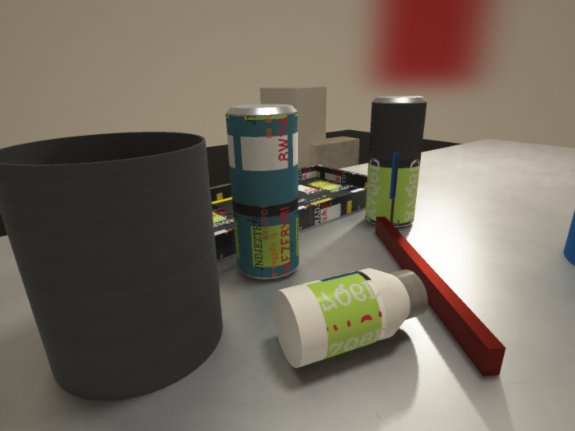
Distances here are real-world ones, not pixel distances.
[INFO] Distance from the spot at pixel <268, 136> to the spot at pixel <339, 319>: 5.1 inches
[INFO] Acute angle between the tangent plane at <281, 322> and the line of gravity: 0°
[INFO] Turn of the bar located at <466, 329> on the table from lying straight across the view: 86°
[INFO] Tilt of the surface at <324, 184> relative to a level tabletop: 0°
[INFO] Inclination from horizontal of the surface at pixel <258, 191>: 90°
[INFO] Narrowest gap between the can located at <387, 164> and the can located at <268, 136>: 4.5 inches
